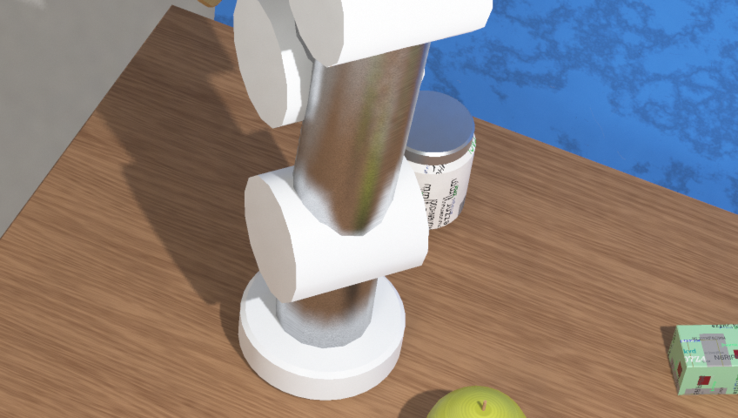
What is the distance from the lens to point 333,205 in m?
1.750

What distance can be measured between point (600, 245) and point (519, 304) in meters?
0.102

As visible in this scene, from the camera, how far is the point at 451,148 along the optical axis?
1957 millimetres

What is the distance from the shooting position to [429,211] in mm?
1997

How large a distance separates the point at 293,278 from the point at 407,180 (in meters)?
0.115

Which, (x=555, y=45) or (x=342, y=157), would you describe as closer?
(x=342, y=157)

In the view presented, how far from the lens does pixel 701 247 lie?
204.1 cm

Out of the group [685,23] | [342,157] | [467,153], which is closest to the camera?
[342,157]

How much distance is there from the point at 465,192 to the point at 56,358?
0.378 meters

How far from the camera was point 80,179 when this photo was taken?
202.1cm

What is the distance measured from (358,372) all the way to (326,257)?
135mm

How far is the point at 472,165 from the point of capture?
2.079 meters

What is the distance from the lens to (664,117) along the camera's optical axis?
7.247 ft

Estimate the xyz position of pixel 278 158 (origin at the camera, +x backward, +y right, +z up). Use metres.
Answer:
(-2.061, -0.079, 0.044)

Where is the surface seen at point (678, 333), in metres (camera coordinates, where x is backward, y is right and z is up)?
(-1.925, 0.251, -0.101)

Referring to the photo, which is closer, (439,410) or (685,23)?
(439,410)

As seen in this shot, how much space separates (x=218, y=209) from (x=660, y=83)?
17.52 inches

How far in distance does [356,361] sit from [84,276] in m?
0.245

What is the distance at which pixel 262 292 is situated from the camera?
191.2 cm

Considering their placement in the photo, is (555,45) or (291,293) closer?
(291,293)

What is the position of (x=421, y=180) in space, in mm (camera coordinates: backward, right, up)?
(-1968, 44, 23)

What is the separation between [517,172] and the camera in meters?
2.079

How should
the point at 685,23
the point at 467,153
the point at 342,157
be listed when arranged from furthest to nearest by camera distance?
1. the point at 685,23
2. the point at 467,153
3. the point at 342,157
